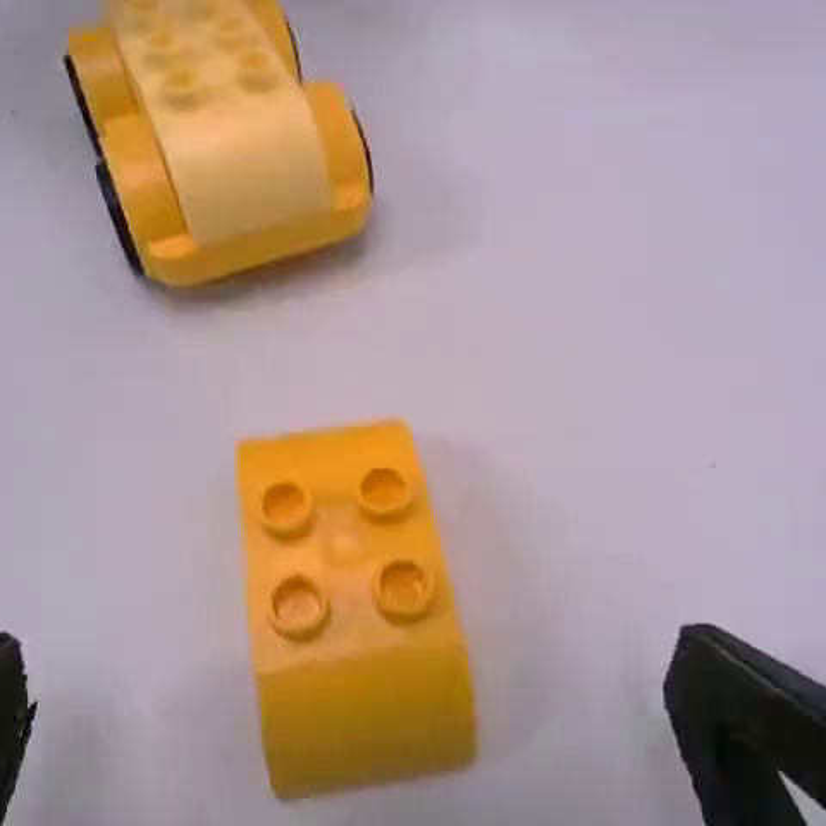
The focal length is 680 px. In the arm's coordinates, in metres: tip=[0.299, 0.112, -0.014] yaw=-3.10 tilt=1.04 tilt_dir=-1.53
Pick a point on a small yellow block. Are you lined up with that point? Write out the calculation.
Small yellow block: pixel (346, 603)
Spot straight below the gripper: (350, 676)
Error right in the picture ≈ -0.001 m
Error up in the picture ≈ 0.011 m
Picture right, in the arm's axes = (cos(yaw), sin(yaw)) = (cos(-3.10), sin(-3.10)) = (-0.999, -0.042)
Picture up, in the arm's axes = (-sin(yaw), cos(yaw)) = (0.042, -0.999)
Move = error right * picture right + error up * picture up = -0.001 * (-0.999, -0.042) + 0.011 * (0.042, -0.999) = (0.001, -0.011) m
Target = tip + move = (0.299, 0.112) + (0.001, -0.011) = (0.300, 0.101) m
Distance to move = sqrt(0.001^2 + (-0.011)^2) = 0.011 m
Lined up (within 0.02 m)? 0.011 < 0.02, so yes
